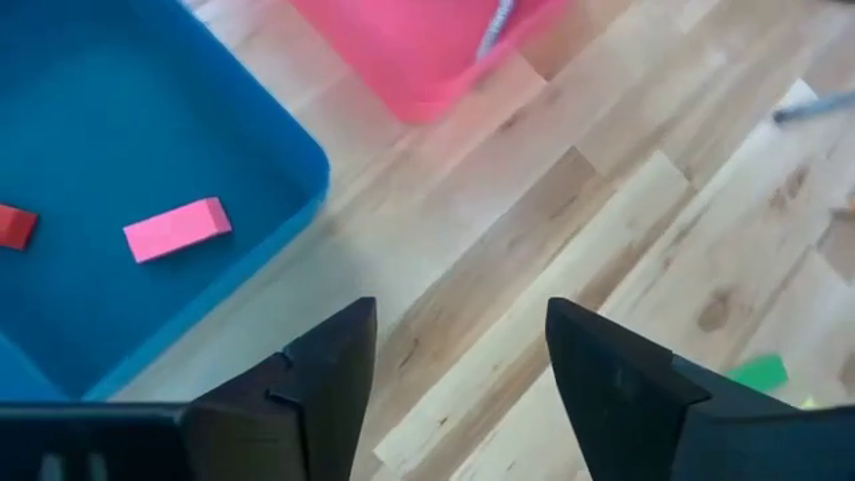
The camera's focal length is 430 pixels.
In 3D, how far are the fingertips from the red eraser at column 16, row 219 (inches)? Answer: 10.0 in
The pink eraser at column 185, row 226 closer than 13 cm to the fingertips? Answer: no
